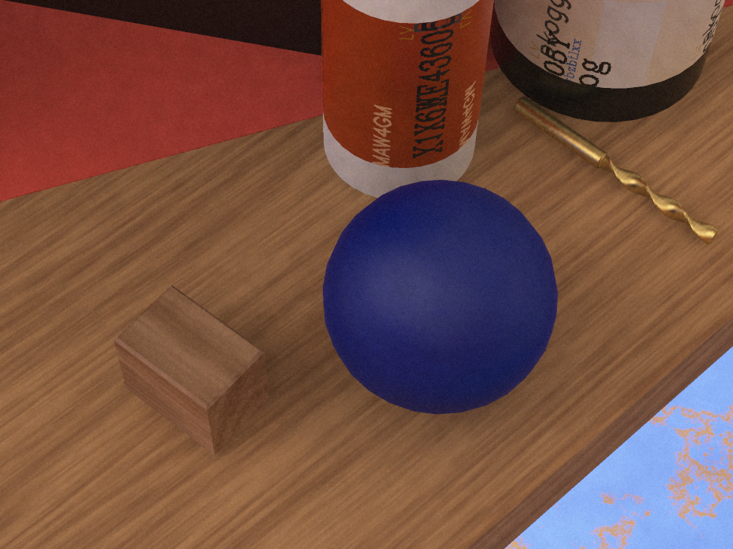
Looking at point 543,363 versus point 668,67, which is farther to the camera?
point 668,67

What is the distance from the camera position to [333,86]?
37.3cm

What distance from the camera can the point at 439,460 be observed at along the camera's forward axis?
1.165 ft

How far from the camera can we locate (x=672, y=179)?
1.326 feet

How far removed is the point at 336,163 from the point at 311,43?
0.148 ft

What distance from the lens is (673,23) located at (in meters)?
0.384

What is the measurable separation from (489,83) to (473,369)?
0.125m

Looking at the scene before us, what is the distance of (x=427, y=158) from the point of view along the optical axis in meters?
0.384

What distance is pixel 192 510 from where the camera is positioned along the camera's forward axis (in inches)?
13.65

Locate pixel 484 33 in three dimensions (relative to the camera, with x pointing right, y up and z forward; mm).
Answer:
(29, 60, 358)

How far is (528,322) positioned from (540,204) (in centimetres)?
7.8

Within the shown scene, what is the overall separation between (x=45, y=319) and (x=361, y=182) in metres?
0.093

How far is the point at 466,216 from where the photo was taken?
32.7cm

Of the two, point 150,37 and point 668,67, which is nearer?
point 668,67

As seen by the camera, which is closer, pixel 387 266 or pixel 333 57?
pixel 387 266

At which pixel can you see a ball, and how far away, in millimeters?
(439,297), 319 millimeters

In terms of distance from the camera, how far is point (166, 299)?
0.350m

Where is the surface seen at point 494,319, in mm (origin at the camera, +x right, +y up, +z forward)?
(29, -10, 322)
